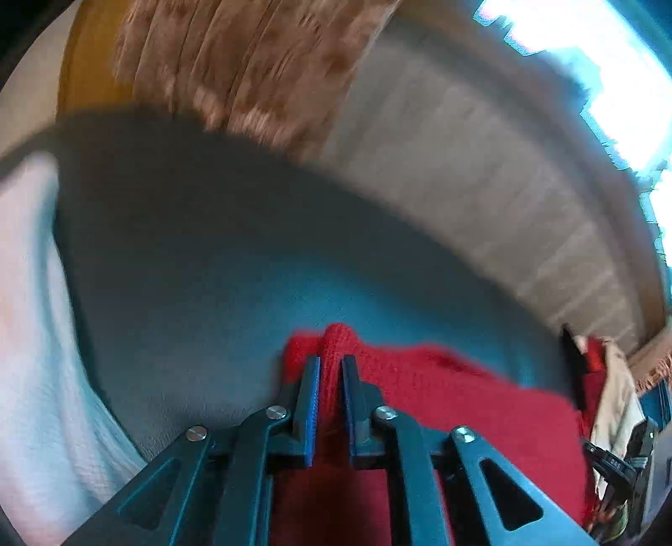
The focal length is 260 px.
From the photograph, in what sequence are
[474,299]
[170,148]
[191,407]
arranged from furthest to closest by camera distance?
[474,299] → [170,148] → [191,407]

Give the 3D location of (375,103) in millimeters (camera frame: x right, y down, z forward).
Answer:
(82, -339, 379)

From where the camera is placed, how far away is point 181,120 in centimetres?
30.6

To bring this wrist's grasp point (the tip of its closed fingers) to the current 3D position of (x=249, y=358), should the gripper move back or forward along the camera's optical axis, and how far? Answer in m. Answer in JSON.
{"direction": "forward", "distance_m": 0.026}

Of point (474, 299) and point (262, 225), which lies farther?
point (474, 299)

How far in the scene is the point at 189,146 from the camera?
28.8 centimetres

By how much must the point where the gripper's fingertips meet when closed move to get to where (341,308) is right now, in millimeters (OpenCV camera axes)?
(9, -18, 91)

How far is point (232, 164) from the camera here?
29.9 cm

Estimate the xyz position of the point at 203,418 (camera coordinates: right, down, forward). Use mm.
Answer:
(-72, 73, 120)

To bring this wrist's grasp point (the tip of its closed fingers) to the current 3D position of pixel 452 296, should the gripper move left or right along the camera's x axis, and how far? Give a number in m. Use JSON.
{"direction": "right", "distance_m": 0.166}

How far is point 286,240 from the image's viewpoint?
246mm

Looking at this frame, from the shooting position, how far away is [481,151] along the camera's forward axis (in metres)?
0.378

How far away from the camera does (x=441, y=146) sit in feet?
1.313

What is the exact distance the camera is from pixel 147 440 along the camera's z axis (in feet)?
0.311

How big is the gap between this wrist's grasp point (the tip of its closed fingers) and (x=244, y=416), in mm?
64

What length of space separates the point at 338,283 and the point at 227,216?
127 mm

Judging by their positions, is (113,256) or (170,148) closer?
(113,256)

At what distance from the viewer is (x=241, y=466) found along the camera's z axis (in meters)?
0.051

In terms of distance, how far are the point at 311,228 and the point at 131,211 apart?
7.56 inches

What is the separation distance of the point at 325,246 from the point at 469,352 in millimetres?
206

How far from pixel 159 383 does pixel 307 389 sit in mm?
96

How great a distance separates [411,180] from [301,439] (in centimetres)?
50.3

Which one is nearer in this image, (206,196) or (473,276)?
(206,196)

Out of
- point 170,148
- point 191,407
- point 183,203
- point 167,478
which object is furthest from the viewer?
point 170,148

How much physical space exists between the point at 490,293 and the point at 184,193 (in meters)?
0.497

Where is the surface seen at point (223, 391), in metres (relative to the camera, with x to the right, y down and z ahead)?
(-0.064, 0.061, 0.136)

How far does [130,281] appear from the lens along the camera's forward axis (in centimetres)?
14.5
